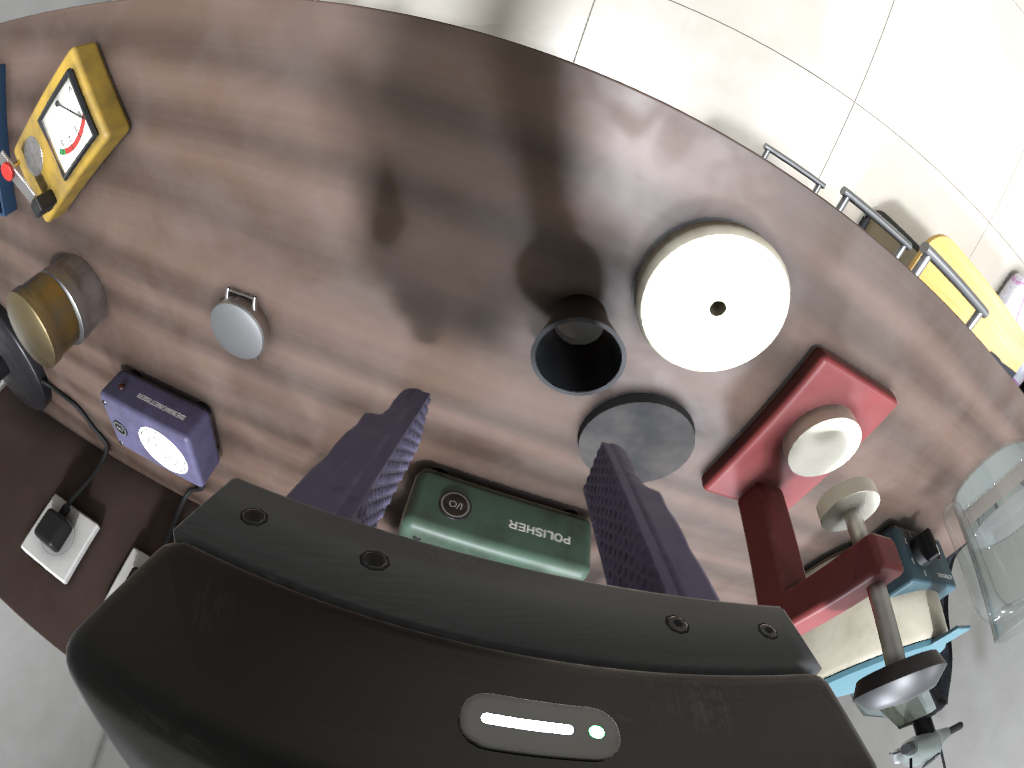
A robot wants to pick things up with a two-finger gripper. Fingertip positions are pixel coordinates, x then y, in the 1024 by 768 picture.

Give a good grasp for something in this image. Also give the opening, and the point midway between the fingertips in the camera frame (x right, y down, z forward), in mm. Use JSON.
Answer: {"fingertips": [[209, 283], [277, 358]], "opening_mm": 65, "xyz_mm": [-166, -39, 248]}

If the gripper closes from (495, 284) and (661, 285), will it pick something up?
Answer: No

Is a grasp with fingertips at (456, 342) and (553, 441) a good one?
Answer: No

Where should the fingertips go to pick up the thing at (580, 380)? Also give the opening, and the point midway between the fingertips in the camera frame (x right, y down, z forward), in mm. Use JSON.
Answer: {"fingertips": [[513, 325], [644, 328]], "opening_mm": 63, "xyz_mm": [32, -27, 216]}

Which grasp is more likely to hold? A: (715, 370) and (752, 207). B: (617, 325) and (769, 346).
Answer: A

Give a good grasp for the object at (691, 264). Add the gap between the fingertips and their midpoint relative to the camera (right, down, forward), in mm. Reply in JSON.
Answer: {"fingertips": [[676, 369], [687, 202]], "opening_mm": 90, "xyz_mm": [80, -42, 202]}

